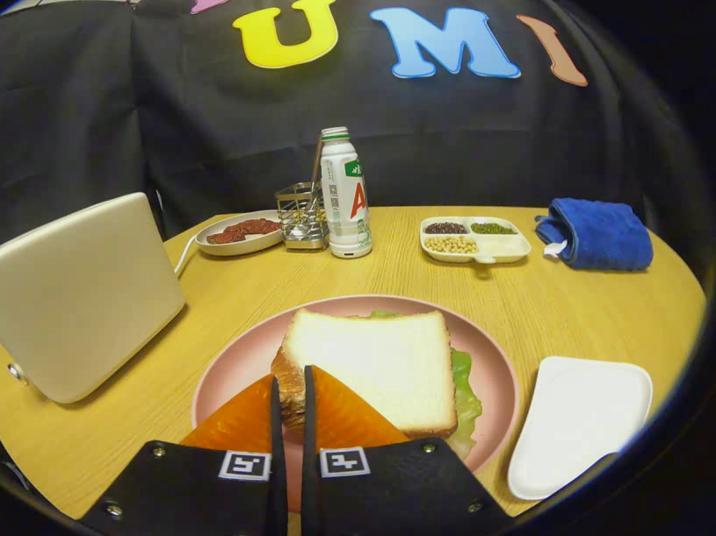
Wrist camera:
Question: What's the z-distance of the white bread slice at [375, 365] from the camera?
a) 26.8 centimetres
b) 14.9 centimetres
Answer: b

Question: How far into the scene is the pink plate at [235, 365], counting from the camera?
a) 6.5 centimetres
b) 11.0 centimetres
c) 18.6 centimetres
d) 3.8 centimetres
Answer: c

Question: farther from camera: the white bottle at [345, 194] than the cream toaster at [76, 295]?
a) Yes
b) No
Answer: a

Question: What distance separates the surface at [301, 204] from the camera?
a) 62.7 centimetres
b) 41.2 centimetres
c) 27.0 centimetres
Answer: b

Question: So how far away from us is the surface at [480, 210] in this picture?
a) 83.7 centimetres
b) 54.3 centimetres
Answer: b

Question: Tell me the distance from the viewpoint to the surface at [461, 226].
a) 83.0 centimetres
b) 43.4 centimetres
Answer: b

